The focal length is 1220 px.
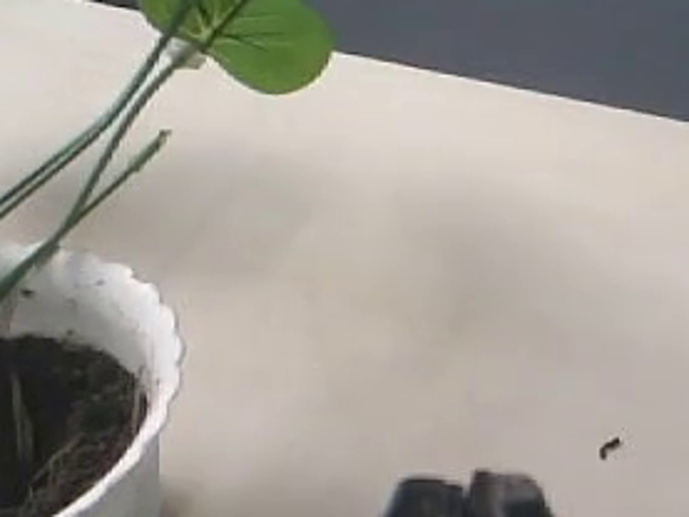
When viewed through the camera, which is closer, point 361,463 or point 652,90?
point 361,463

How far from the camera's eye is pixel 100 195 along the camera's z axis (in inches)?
22.61

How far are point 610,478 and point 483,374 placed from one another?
0.068 meters

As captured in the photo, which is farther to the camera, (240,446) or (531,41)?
(531,41)

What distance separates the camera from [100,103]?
63.8cm

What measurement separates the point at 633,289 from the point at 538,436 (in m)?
0.089

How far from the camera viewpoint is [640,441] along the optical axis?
1.433ft

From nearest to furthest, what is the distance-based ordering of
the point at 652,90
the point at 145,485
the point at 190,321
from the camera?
the point at 145,485 → the point at 190,321 → the point at 652,90

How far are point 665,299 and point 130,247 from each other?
0.759ft

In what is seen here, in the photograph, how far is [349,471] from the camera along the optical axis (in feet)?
1.445

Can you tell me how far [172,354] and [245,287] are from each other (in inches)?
6.09

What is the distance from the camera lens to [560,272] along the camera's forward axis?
509 millimetres

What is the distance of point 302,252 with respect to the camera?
53.4 cm

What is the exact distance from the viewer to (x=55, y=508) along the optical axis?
14.72 inches

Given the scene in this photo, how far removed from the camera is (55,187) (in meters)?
0.586

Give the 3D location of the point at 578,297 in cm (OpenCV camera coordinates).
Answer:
(9.6, 1.6, 49.6)

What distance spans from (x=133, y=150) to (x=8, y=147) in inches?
2.40

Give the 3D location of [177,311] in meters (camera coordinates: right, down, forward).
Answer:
(-0.067, 0.022, 0.512)

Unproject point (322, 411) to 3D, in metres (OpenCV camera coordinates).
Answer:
(-0.008, 0.057, 0.463)

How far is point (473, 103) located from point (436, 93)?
0.071 ft

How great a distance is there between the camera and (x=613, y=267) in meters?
0.508

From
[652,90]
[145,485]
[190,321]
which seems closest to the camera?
[145,485]
